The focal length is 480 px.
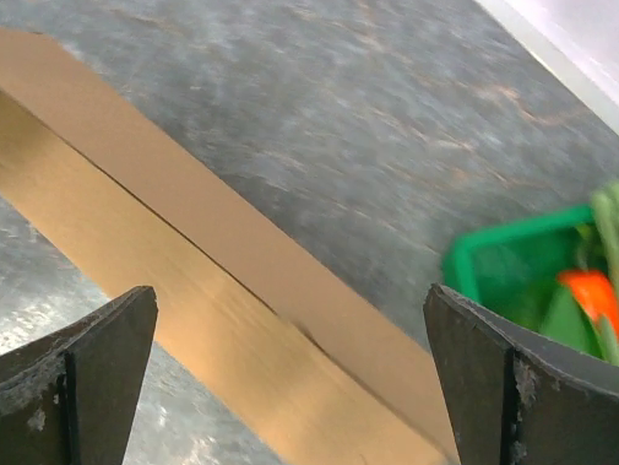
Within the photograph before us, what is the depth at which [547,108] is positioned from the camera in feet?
1.452

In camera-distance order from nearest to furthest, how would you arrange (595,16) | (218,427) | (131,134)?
(131,134), (218,427), (595,16)

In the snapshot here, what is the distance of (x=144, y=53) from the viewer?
39.0 cm

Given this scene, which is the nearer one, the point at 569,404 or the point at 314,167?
the point at 569,404

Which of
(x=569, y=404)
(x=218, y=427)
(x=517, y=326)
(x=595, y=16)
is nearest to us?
(x=569, y=404)

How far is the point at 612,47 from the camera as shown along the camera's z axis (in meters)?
0.426

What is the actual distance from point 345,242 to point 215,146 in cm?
13.4

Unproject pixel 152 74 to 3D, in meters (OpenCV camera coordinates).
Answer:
(-0.129, -0.130, 0.390)

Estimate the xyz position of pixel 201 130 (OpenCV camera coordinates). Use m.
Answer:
(-0.089, -0.084, 0.393)

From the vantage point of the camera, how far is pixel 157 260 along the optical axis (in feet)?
0.655

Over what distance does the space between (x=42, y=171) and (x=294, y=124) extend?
9.37 inches

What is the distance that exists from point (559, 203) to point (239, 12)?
0.328 m

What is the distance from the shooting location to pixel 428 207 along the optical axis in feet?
1.371

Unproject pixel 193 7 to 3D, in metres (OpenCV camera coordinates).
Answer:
(-0.098, -0.188, 0.399)

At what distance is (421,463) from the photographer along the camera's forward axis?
203mm

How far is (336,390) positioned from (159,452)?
23.7 cm

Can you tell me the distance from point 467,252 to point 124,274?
0.809 feet

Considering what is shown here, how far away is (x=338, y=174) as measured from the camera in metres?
0.408

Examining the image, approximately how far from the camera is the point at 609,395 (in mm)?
67

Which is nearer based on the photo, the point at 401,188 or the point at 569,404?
the point at 569,404

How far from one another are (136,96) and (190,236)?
9.69 inches

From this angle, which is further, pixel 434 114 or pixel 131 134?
pixel 434 114

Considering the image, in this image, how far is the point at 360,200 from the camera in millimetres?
409
